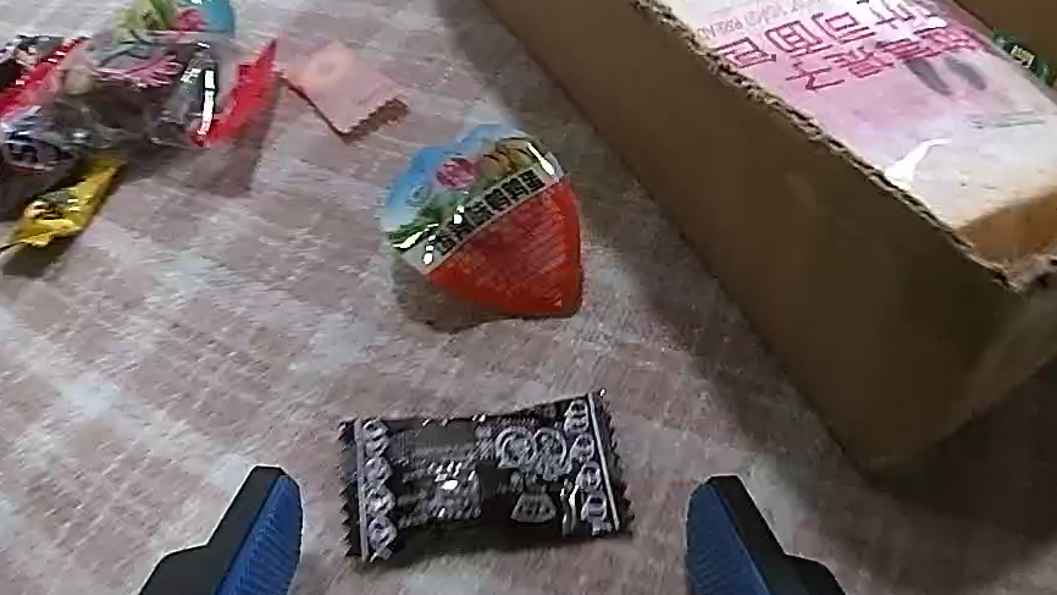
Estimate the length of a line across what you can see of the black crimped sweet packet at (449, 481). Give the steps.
Physical span ≈ 5.1 cm
Edges: (342, 493), (620, 462)
Apparent span = √((620 - 342)² + (493 - 462)²) = 280 px
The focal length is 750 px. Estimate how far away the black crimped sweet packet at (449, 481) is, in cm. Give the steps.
Depth = focal length · physical span / apparent span = 750 · 5.1 / 280 = 13.7 cm
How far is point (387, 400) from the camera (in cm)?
15.2
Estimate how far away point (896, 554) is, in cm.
11.9
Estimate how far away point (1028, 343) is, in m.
0.090
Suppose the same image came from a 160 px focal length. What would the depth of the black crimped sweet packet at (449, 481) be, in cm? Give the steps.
Depth = focal length · physical span / apparent span = 160 · 5.1 / 280 = 2.9 cm
